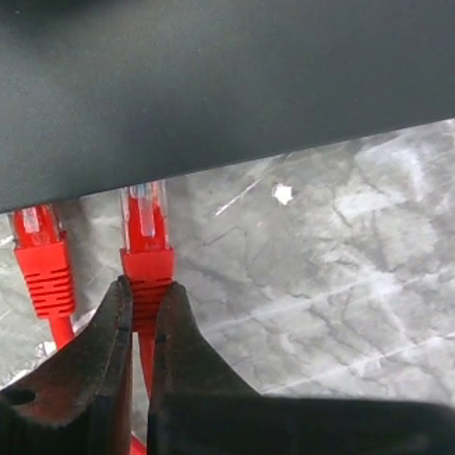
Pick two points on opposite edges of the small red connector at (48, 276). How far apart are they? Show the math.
Real size ~ 1.2 cm
Opposite edges: (25, 280), (71, 273)
Size in pixels = sqrt((71 - 25)**2 + (280 - 273)**2) = 47 px
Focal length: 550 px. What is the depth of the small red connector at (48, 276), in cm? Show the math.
Depth = focal length * real size / size in pixels = 550 * 1.2 / 47 = 14.0 cm
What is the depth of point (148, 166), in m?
0.129
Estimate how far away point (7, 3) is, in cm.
11.5
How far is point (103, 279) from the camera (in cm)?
16.4
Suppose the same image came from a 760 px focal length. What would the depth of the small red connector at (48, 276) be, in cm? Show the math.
Depth = focal length * real size / size in pixels = 760 * 1.2 / 47 = 19.4 cm
